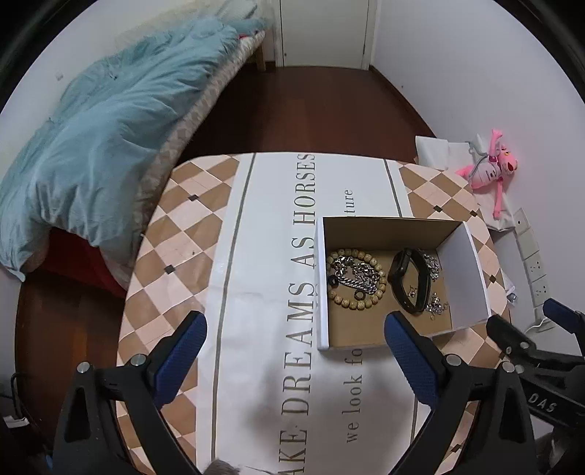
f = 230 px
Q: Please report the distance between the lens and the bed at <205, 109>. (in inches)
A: 21.2 in
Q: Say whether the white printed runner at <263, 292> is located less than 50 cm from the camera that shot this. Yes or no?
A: yes
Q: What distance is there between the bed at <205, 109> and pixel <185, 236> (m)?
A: 0.484 m
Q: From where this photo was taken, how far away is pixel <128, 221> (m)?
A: 0.292 m
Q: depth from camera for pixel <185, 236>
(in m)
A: 0.287 m
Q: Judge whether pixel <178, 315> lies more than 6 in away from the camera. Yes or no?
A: yes
